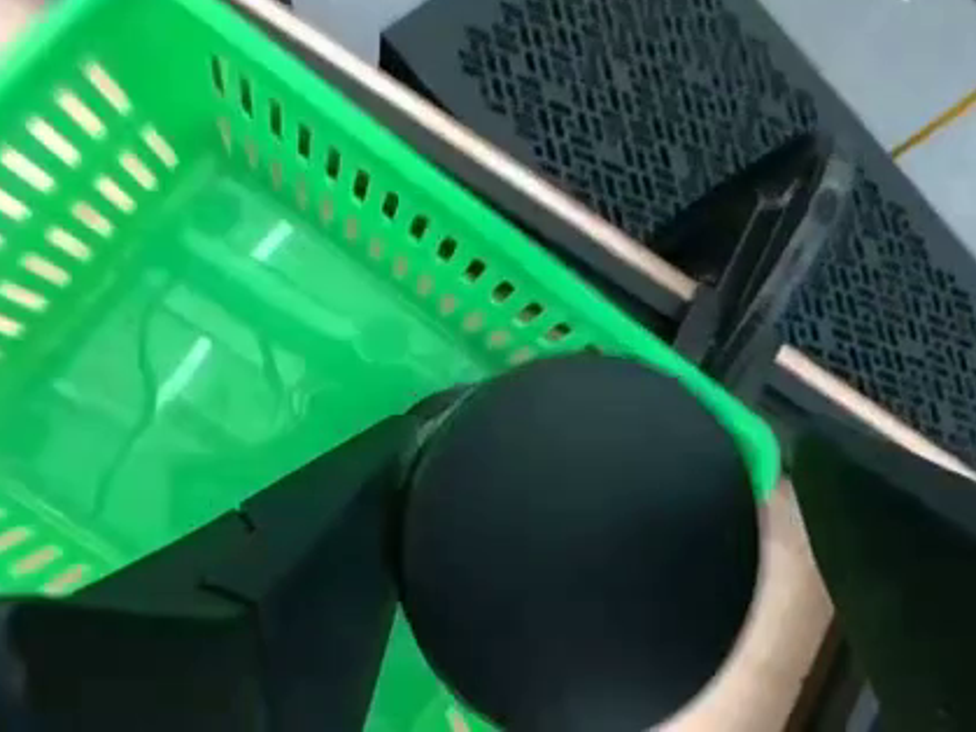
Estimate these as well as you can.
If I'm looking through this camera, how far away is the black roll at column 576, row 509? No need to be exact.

approx. 8 cm

